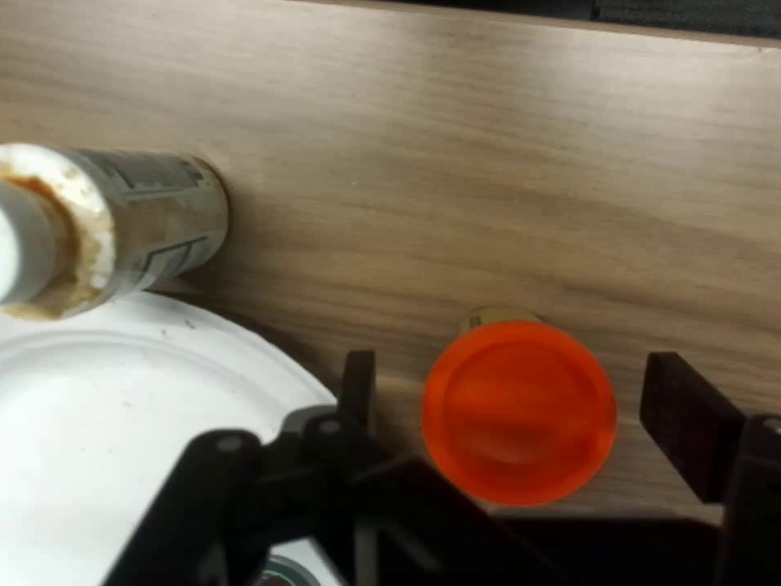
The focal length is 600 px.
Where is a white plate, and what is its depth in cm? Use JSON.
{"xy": [42, 416], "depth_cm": 23.0}
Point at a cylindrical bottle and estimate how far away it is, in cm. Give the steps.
Location: (60, 226)
Edges: (53, 317), (64, 149)
Apparent size = sqrt((64 - 53)^2 + (317 - 149)^2) = 168 px
Real size ≈ 3.9 cm
Depth = focal length * real size / apparent size = 600 * 3.9 / 168 = 13.9 cm
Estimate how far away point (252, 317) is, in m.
0.217
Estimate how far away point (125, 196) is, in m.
0.145
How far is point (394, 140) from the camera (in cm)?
19.9
